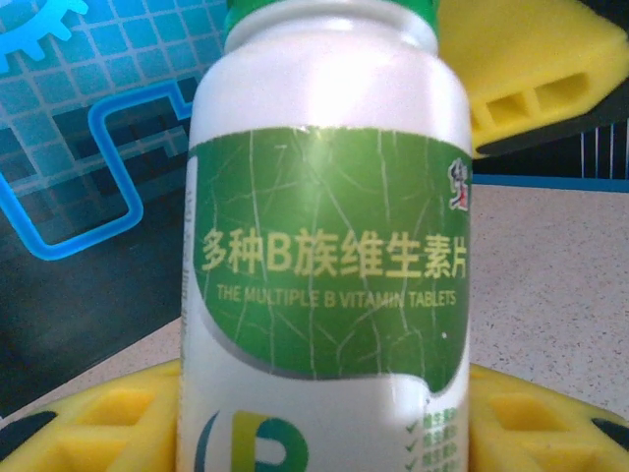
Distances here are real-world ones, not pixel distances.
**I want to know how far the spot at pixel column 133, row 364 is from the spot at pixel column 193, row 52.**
40.1cm

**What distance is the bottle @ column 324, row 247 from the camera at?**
4.6cm

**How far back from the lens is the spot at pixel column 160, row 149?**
49.3cm

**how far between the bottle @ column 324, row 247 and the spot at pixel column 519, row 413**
5.3cm

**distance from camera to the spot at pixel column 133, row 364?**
45.9cm

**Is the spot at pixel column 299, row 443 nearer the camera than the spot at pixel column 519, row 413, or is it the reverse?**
The spot at pixel column 299, row 443

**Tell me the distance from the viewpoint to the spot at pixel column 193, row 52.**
49.8cm

